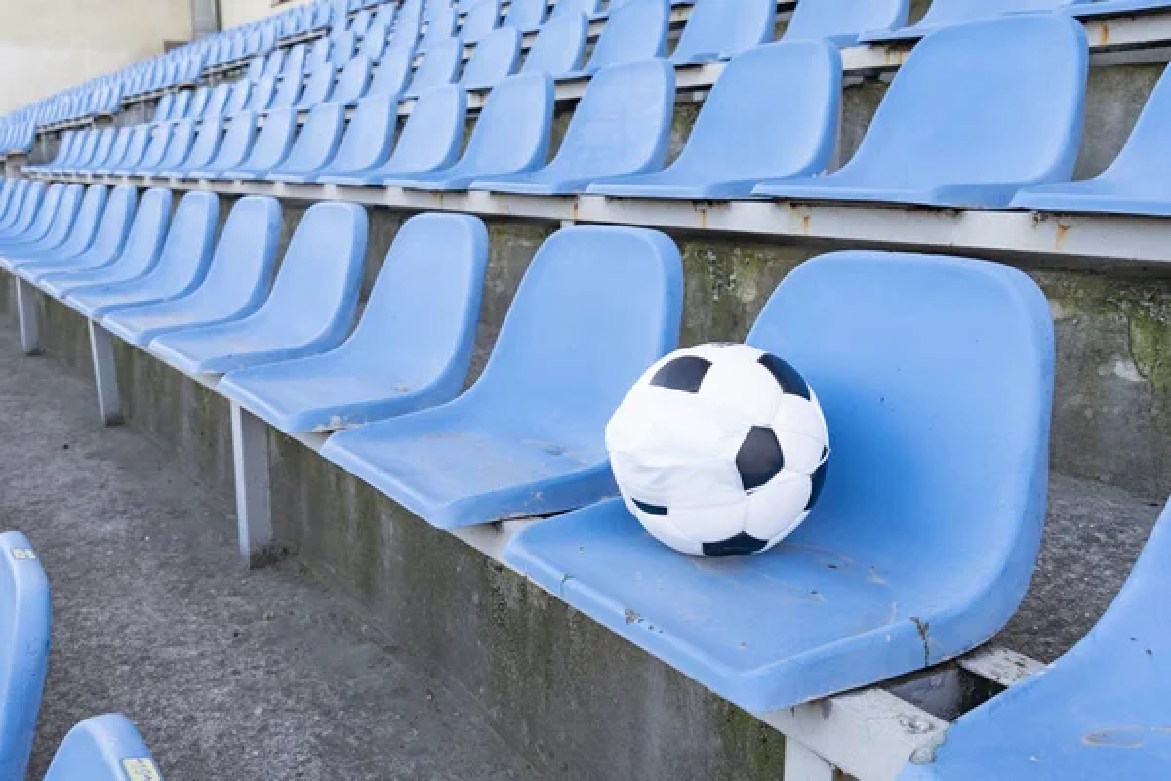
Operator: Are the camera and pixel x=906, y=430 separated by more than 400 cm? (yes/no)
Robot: No.
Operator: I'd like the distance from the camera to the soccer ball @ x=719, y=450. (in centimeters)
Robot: Estimated at 155.7 cm.
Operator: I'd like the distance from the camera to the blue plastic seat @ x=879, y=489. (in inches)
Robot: About 65.0 in.
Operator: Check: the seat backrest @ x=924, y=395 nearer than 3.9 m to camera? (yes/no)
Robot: Yes.
